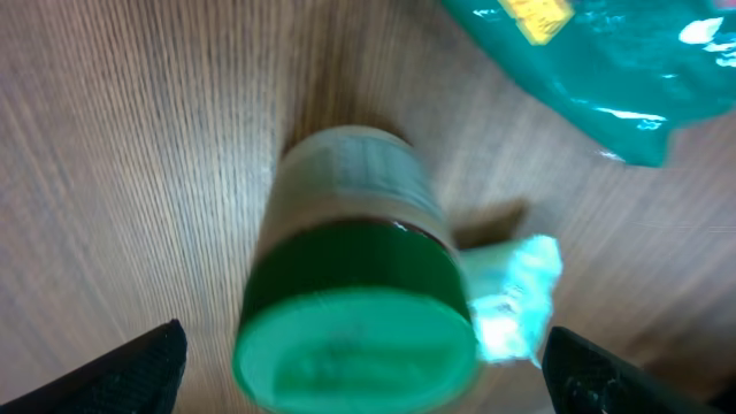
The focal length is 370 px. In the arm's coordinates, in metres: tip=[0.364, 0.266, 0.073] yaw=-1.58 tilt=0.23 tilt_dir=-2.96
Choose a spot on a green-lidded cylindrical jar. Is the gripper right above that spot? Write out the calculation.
Green-lidded cylindrical jar: at (351, 300)
Going straight down, the gripper lands at: (363, 342)
Error right in the picture: about -0.002 m
Error up in the picture: about 0.023 m
Picture right, in the arm's axes = (cos(yaw), sin(yaw)) = (cos(-1.58), sin(-1.58)) = (-0.009, -1.000)
Picture up, in the arm's axes = (-sin(yaw), cos(yaw)) = (1.000, -0.009)
Move = error right * picture right + error up * picture up = -0.002 * (-0.009, -1.000) + 0.023 * (1.000, -0.009) = (0.023, 0.002) m
Target = tip + move = (0.364, 0.266) + (0.023, 0.002) = (0.387, 0.268) m
Distance to move = sqrt(0.023^2 + 0.002^2) = 0.023 m
Lined up (within 0.02 m)? 0.023 >= 0.02, so no
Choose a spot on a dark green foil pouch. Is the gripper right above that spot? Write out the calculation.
Dark green foil pouch: at (598, 58)
Going straight down, the gripper lands at: (363, 342)
Error right in the picture: about 0.079 m
Error up in the picture: about 0.051 m
Picture right, in the arm's axes = (cos(yaw), sin(yaw)) = (cos(-1.58), sin(-1.58)) = (-0.009, -1.000)
Picture up, in the arm's axes = (-sin(yaw), cos(yaw)) = (1.000, -0.009)
Move = error right * picture right + error up * picture up = 0.079 * (-0.009, -1.000) + 0.051 * (1.000, -0.009) = (0.050, -0.079) m
Target = tip + move = (0.364, 0.266) + (0.050, -0.079) = (0.414, 0.187) m
Distance to move = sqrt(0.050^2 + (-0.079)^2) = 0.093 m
Lined up (within 0.02 m)? 0.093 >= 0.02, so no
